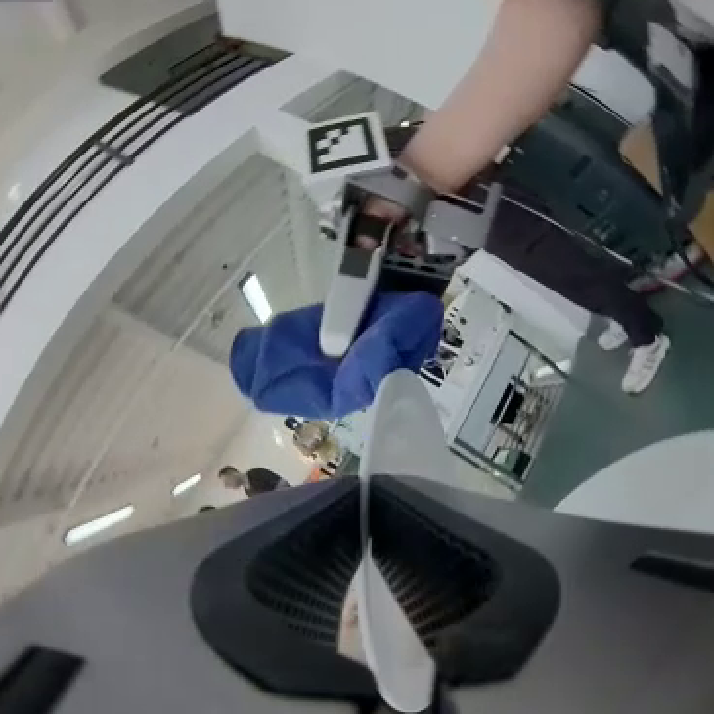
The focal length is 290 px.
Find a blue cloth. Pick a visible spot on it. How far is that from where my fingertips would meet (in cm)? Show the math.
Where the fingertips would meet: at (383, 473), depth ≈ 11.0 cm
Blue cloth: at (280, 368), depth ≈ 19.9 cm
Forward = object depth − fingertip depth = 19.9 − 11.0 = 8.9 cm
Right of the fingertips ≈ -6.5 cm
Down from the fingertips ≈ -3.2 cm
Straight-line distance = √(forward² + right² + down²) = √(8.9² + (-6.5)² + (-3.2)²) = 11.5 cm
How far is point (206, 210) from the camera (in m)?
2.048
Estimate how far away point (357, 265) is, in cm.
19.4
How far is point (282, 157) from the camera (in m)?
1.744
